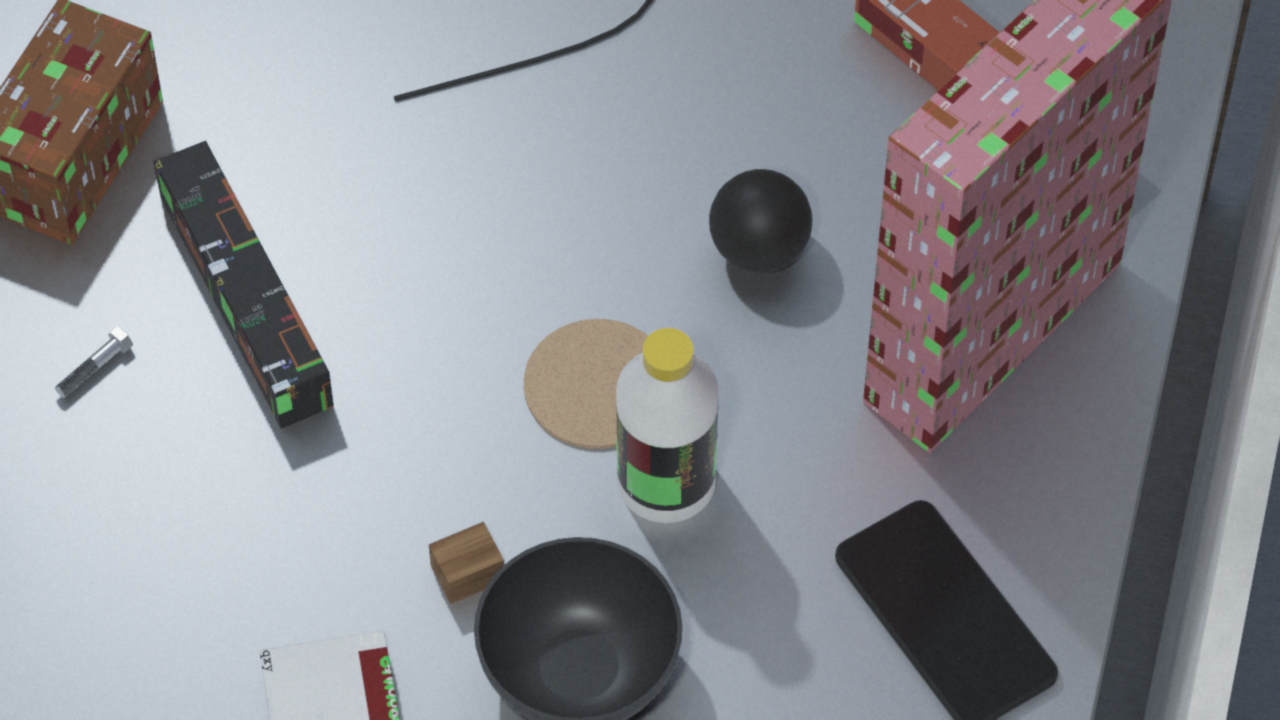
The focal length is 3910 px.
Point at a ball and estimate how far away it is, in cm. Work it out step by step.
Location: (760, 220)
Edge pixels: (709, 221), (812, 221)
Apparent span = 812 − 709 = 103 px
True span ≈ 6.6 cm
Depth = focal length × true span ÷ apparent span = 3910 × 6.6 ÷ 103 = 250.5 cm
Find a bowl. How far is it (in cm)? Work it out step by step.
Location: (578, 631)
Edge pixels: (474, 628), (681, 628)
Apparent span = 681 − 474 = 207 px
True span ≈ 12.4 cm
Depth = focal length × true span ÷ apparent span = 3910 × 12.4 ÷ 207 = 234.2 cm
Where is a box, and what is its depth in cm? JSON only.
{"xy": [1007, 205], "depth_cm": 228.5}
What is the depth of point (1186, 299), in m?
3.545
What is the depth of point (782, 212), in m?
2.482
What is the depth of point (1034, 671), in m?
2.371
